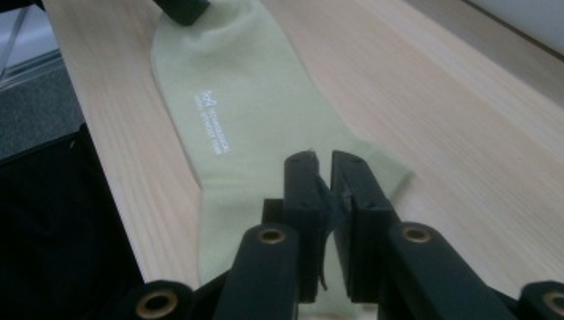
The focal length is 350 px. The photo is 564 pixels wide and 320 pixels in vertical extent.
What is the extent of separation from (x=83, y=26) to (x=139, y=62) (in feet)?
0.20

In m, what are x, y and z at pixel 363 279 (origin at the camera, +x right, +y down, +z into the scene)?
(0.017, 0.025, 0.071)

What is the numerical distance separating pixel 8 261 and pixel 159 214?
135mm

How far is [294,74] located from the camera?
20.5 cm

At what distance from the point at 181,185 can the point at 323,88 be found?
0.09m

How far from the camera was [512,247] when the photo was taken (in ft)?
0.47

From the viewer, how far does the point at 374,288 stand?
0.07 meters

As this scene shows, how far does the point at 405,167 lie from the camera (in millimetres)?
166

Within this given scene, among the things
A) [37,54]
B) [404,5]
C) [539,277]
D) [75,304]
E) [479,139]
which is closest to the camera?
[539,277]

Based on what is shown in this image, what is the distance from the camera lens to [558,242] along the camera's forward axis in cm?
14.3

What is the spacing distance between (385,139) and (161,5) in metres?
0.15

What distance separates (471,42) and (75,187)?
29.3cm

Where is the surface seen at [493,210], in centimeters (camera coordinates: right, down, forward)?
(9.5, 2.3, 15.3)

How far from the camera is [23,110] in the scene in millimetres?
958

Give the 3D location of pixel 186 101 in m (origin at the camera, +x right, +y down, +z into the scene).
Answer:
(-0.054, -0.034, 0.198)

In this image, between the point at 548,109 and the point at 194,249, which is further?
the point at 548,109

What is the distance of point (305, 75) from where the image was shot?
204 mm

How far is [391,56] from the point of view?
0.21 metres

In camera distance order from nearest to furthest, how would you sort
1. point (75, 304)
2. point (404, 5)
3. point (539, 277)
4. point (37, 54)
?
point (539, 277)
point (75, 304)
point (404, 5)
point (37, 54)

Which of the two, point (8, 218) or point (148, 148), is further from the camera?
point (8, 218)

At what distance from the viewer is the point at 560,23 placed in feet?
0.60

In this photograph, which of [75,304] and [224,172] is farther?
[75,304]
